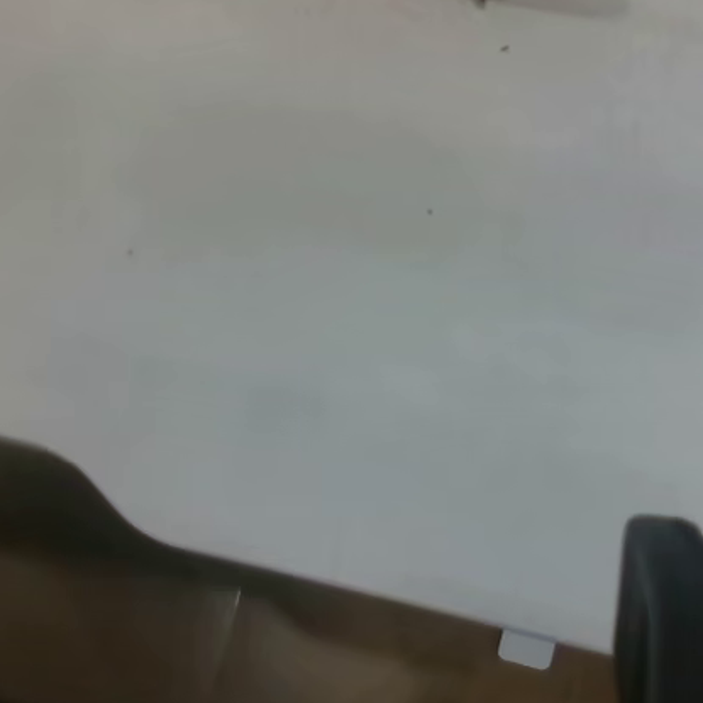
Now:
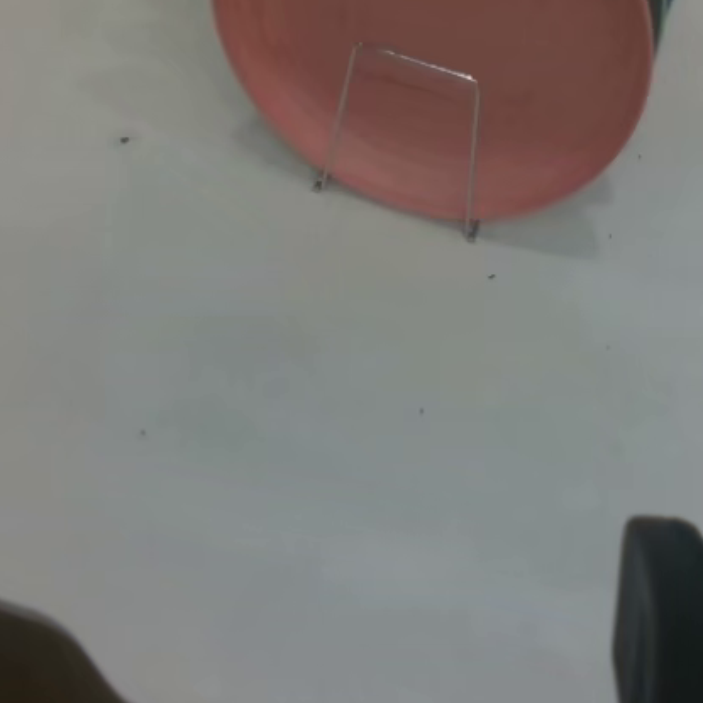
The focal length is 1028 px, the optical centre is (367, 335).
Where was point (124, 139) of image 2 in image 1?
out of view
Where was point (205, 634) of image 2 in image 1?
[213, 457]
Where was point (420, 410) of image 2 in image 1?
[428, 210]
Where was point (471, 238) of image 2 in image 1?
[481, 2]
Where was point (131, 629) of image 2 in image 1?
[137, 455]
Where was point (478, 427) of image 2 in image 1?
[490, 225]
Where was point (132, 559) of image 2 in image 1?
[132, 385]
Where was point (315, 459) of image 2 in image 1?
[316, 270]
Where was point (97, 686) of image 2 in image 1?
[108, 513]
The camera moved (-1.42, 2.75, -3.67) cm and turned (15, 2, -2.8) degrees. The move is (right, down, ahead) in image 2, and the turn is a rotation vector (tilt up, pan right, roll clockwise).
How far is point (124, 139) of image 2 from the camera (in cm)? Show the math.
In image 1: out of view, so can't triangulate
Estimated depth: about 54.0 cm
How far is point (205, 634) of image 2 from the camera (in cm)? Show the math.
In image 1: (213, 457)
Lens distortion: small
Without the rotation = (213, 457) rotated by (-15, -2, 2.8) degrees = (151, 738)
Disparity in y = 738 - 634 = 104 px
Pixels from centre = 738 - 335 = 403 px
Depth = (focal length * move down - pixels from centre * move ahead) / disparity = (1028 * 2.75 - 403 * (-3.67)) / 104 = (2827 - (-1479.01)) / 104 = 4306.01 / 104 = 41.4 cm
